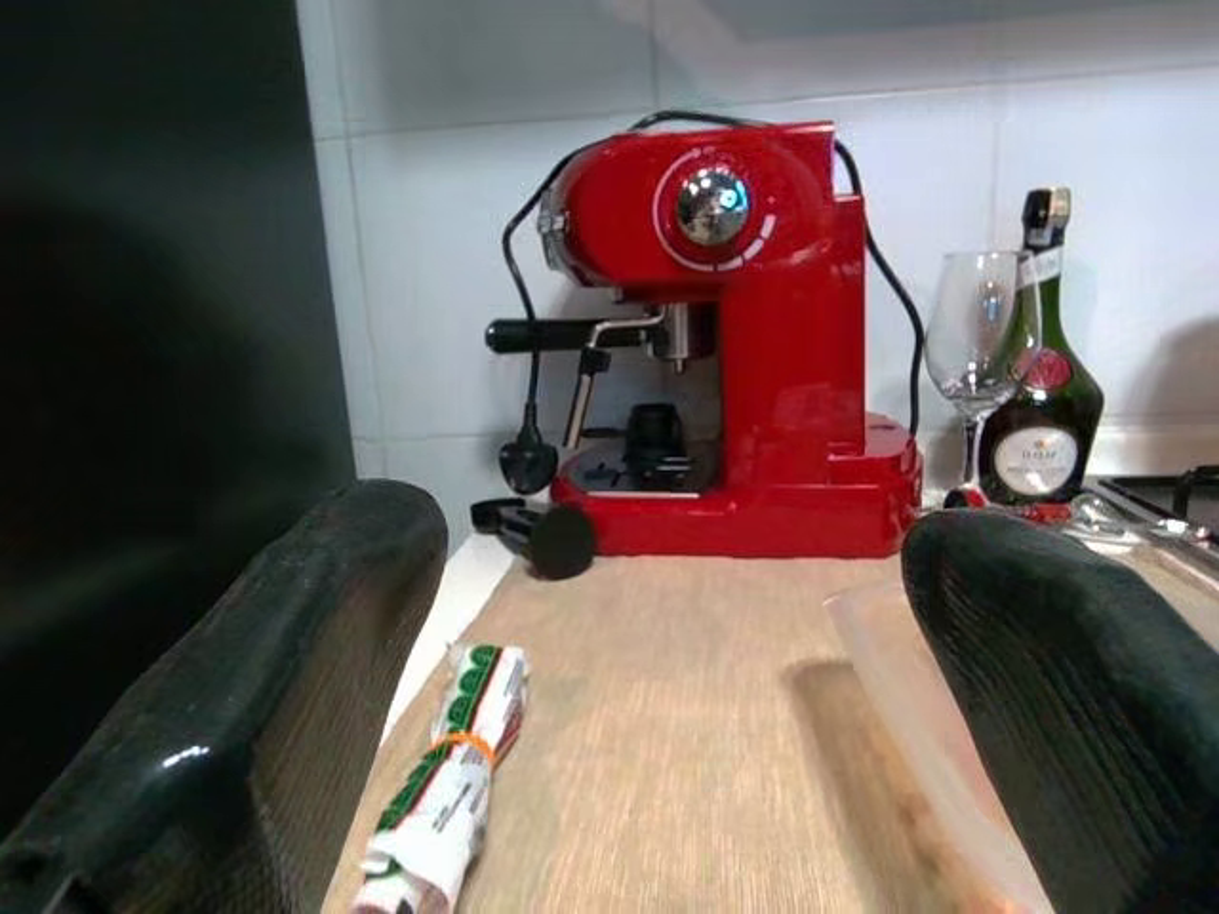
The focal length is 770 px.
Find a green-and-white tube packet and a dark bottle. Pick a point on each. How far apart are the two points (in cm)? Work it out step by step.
Green-and-white tube packet: at (450, 768), depth ≈ 26.1 cm
Dark bottle: at (1037, 410), depth ≈ 57.0 cm
Gap across the image ≈ 40.0 cm
Depth gap = 57.0 - 26.1 = 30.9 cm
Straight-line distance = √(gap across the image² + depth gap²) = √(40.0² + 30.9²) = 50.5 cm
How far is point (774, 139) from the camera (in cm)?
46.9
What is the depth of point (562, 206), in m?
0.51
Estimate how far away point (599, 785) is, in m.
0.29
